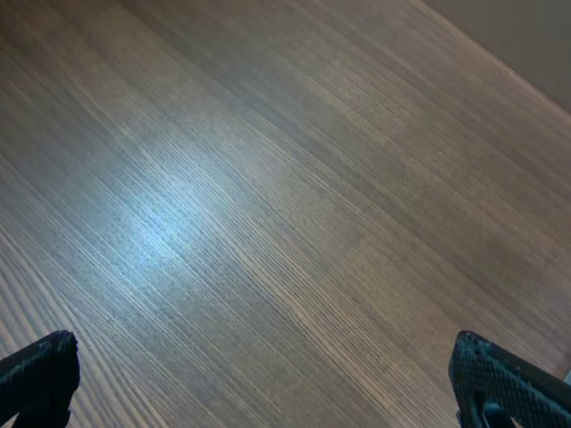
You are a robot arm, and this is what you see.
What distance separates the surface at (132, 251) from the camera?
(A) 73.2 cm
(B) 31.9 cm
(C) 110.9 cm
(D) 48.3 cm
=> B
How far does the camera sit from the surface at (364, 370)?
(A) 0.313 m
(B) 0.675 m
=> A
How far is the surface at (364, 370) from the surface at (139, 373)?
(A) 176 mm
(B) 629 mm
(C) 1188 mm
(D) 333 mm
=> A
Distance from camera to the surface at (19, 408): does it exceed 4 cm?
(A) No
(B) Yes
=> B
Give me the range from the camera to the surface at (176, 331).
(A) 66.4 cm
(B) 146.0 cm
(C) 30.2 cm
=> C
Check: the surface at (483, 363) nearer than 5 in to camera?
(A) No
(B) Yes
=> B
